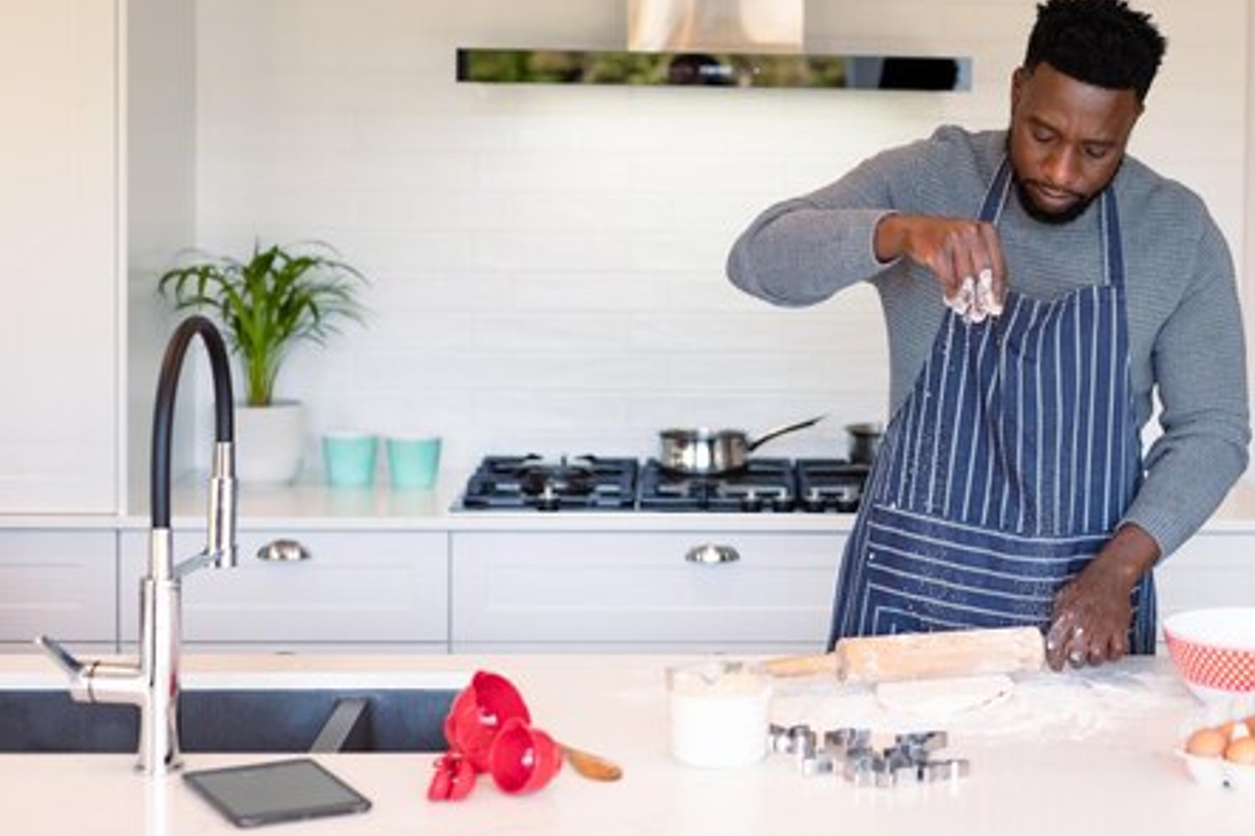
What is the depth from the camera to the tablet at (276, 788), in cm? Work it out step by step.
Opposite edges: (183, 776), (371, 807)
Actual span parallel to the image plane ≈ 17.2 cm
Span in pixels = sqrt((371 - 183)^2 + (807 - 776)^2) = 191 px
Focal length ≈ 2310 px
Distance from the camera = focal length * actual span / span in pixels = 2310 * 17.2 / 191 = 208.0 cm
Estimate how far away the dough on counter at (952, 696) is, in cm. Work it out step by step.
Opposite edges: (874, 699), (1014, 688)
Actual span parallel to the image plane ≈ 14.6 cm
Span in pixels = sqrt((1014 - 874)^2 + (699 - 688)^2) = 140 px
Distance from the camera = focal length * actual span / span in pixels = 2310 * 14.6 / 140 = 240.9 cm
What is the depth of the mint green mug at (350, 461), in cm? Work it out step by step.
Opposite edges: (321, 455), (378, 455)
Actual span parallel to the image plane ≈ 10.7 cm
Span in pixels = 378 - 321 = 57 px
Distance from the camera = focal length * actual span / span in pixels = 2310 * 10.7 / 57 = 433.6 cm
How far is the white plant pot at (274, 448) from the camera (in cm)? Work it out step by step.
Opposite edges: (274, 401), (274, 486)
Actual span parallel to the image plane ≈ 15.9 cm
Span in pixels = 486 - 401 = 85 px
Distance from the camera = focal length * actual span / span in pixels = 2310 * 15.9 / 85 = 432.1 cm
